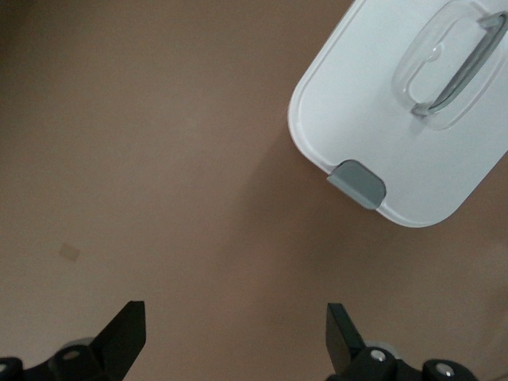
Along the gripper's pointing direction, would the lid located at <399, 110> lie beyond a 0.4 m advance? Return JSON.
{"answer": false}

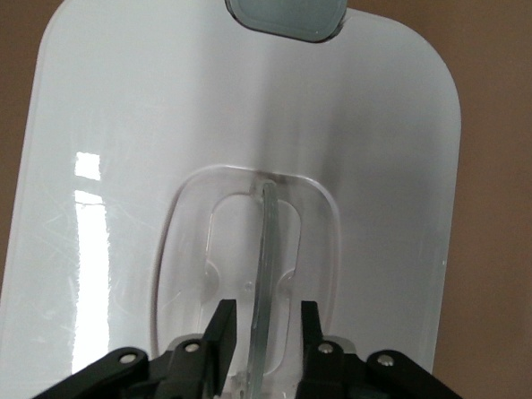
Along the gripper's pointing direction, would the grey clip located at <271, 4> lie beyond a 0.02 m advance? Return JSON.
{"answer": true}

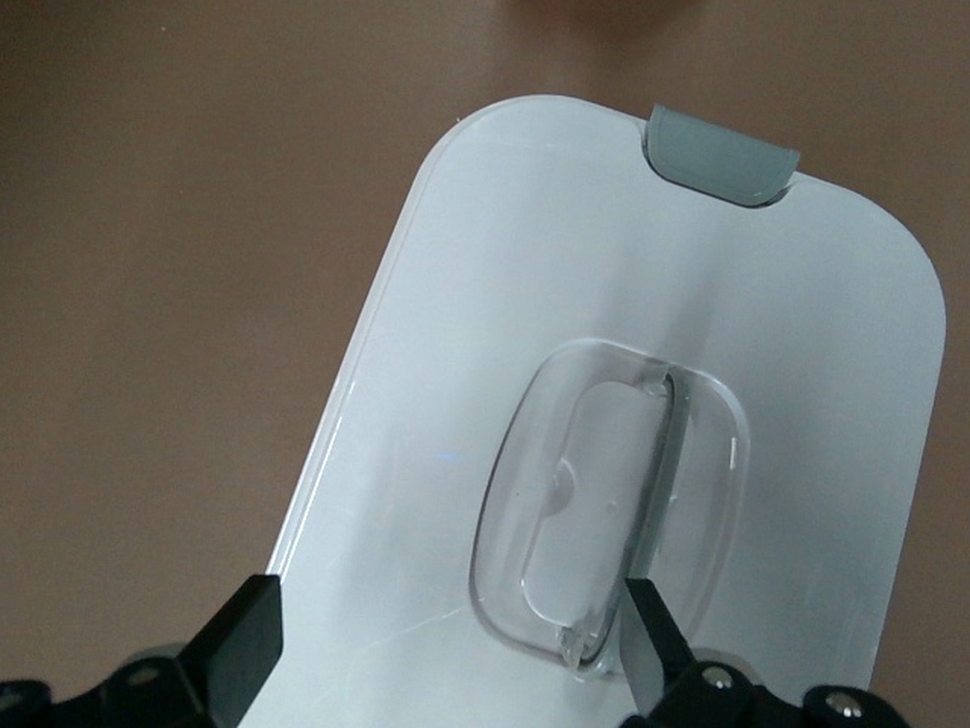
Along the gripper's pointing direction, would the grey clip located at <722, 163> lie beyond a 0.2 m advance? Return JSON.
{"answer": false}

